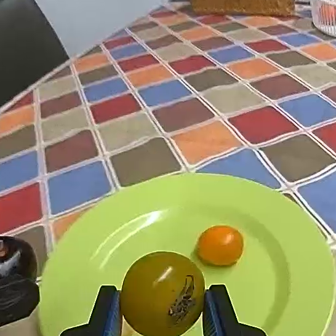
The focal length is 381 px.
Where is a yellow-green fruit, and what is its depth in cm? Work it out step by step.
Pixel: (163, 302)
Endpoints: (120, 295), (204, 295)
Apparent span = 204 − 120 = 84 px
Actual span ≈ 2.6 cm
Distance = focal length × actual span ÷ apparent span = 381 × 2.6 ÷ 84 = 11.8 cm
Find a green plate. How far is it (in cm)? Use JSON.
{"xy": [286, 281], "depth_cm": 25.7}
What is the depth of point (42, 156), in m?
0.460
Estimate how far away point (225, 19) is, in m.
0.798
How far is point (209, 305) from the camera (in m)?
0.108
